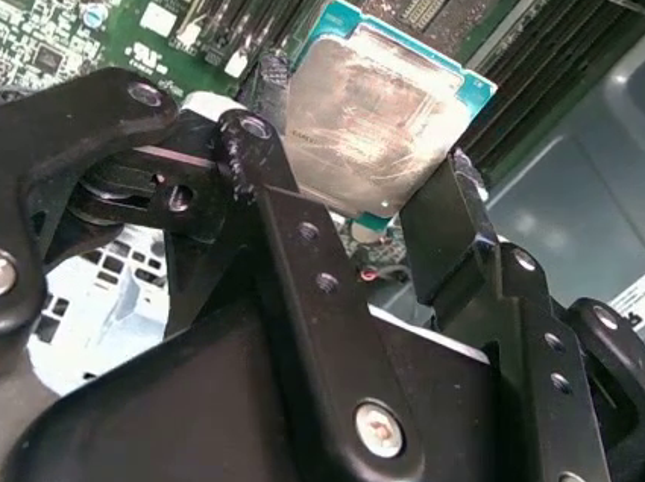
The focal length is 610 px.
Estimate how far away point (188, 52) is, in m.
0.275
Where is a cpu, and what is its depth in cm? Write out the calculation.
Position in the image: (358, 114)
Opposite edges: (289, 79), (438, 164)
Apparent size = √((438 − 289)² + (164 − 79)²) = 172 px
Real size ≈ 4.2 cm
Depth = focal length × real size ÷ apparent size = 610 × 4.2 ÷ 172 = 14.9 cm
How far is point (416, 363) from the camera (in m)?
0.084
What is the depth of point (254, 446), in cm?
6.2
